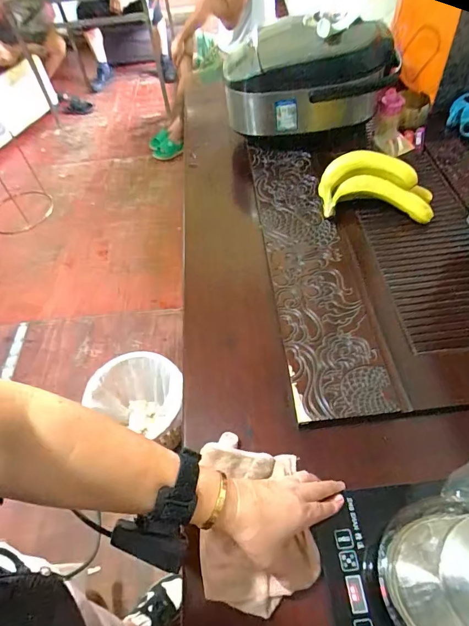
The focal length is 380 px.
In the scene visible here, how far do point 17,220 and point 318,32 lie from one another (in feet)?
6.144

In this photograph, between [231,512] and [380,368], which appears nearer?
[231,512]

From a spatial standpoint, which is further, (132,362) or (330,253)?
(132,362)

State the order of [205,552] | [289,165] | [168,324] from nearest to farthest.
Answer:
[205,552] < [289,165] < [168,324]

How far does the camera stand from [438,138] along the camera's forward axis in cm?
87.3

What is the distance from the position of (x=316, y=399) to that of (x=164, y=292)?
1.169 m

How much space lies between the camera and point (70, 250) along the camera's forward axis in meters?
1.833

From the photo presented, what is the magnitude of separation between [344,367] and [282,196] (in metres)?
0.417

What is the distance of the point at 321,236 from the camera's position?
2.354 ft

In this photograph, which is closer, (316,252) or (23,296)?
(316,252)

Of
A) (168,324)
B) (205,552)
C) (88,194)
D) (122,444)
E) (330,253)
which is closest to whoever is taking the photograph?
(122,444)

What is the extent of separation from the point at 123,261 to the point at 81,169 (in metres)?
1.192

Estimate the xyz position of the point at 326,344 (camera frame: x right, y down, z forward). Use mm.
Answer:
(141, 48, 579)

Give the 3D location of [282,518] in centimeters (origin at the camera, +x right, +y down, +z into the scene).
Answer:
(4.7, 19.9, 36.6)

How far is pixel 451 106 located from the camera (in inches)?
35.72

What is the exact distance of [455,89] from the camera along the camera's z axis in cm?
89.1

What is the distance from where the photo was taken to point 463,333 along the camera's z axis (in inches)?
22.71

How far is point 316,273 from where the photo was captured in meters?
0.661

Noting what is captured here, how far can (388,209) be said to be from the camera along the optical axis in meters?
0.738

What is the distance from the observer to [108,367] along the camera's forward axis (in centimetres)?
114.4

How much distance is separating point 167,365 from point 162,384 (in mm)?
68

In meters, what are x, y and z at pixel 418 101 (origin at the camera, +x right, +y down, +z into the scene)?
(0.420, -0.483, 0.864)

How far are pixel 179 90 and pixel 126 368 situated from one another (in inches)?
73.28
